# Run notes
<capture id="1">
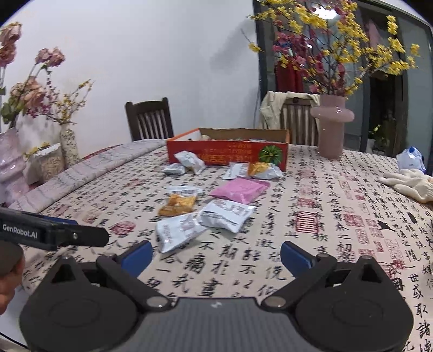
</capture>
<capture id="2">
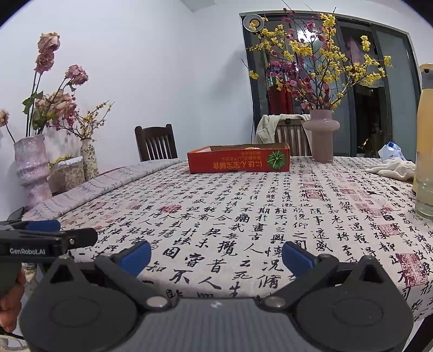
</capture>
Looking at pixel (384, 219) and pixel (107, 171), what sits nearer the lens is pixel (384, 219).
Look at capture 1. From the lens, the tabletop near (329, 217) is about 0.28 m away.
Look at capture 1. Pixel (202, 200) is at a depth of 0.36 m.
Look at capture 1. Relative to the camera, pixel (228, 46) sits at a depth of 1.61 m.
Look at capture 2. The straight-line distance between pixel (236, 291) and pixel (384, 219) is 0.26 m.
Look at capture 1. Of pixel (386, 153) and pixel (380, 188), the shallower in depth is pixel (380, 188).
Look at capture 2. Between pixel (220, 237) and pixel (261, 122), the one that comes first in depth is pixel (220, 237).
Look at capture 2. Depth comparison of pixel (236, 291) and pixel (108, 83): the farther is pixel (108, 83).
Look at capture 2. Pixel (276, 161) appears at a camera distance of 0.57 m.
